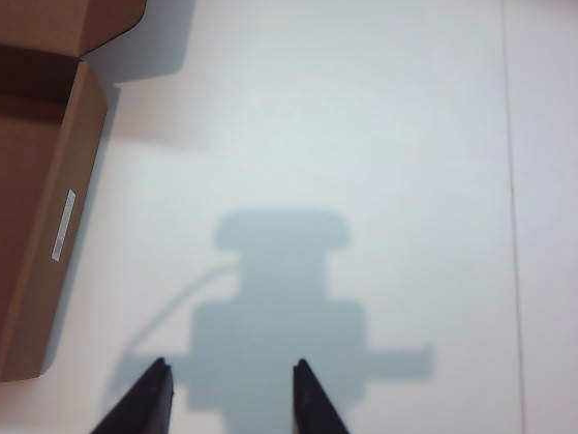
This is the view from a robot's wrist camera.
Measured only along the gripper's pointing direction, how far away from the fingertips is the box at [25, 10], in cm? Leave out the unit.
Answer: 24.4
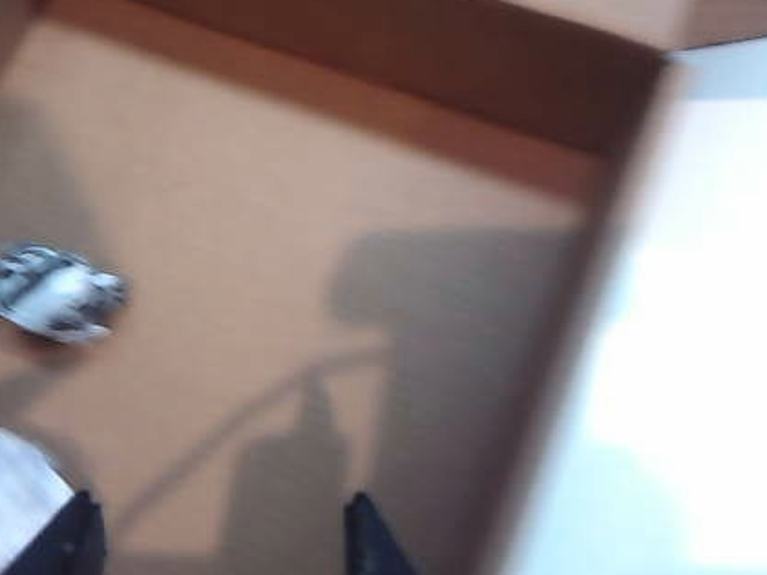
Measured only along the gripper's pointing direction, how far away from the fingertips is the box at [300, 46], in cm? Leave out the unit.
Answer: 19.2
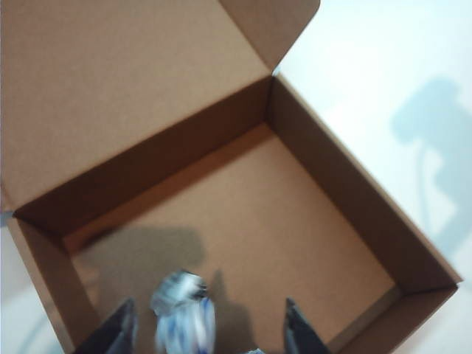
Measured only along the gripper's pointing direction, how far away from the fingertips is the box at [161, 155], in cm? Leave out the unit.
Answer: 16.6
